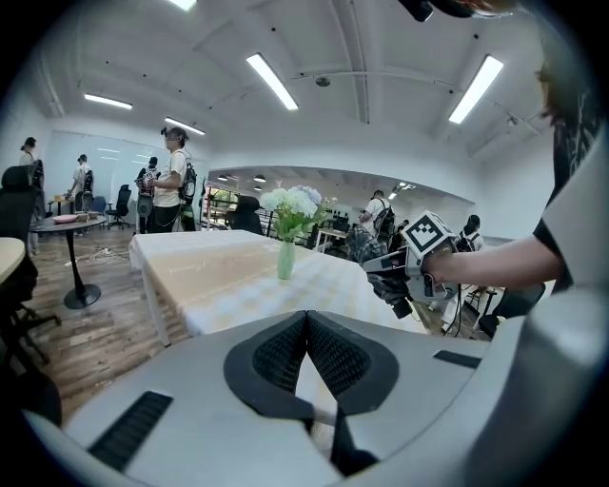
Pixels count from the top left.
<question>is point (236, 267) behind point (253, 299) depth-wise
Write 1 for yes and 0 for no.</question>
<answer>1</answer>
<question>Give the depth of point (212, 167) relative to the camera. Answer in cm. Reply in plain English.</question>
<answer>About 497.3 centimetres from the camera.</answer>
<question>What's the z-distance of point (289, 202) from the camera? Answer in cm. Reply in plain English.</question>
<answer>Somewhere near 35.7 centimetres.</answer>
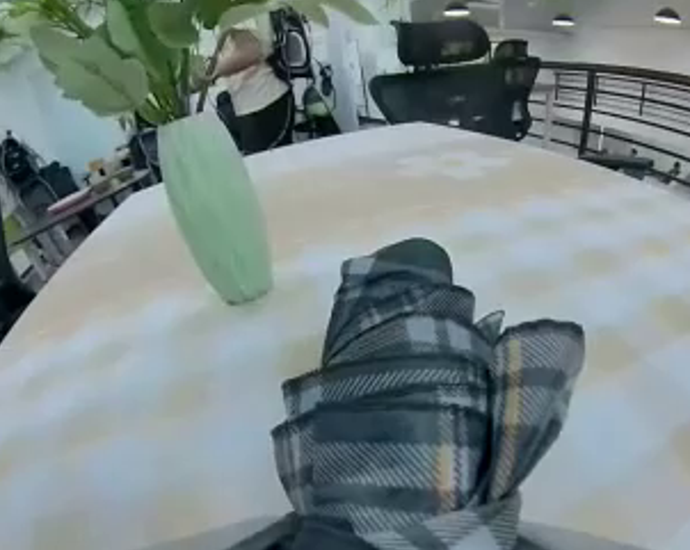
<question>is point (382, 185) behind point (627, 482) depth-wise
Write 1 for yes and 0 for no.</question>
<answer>1</answer>
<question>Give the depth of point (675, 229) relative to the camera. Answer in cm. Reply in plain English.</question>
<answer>About 30.5 centimetres from the camera.</answer>
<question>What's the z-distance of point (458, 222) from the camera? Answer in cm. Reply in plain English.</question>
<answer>Somewhere near 37.4 centimetres.</answer>
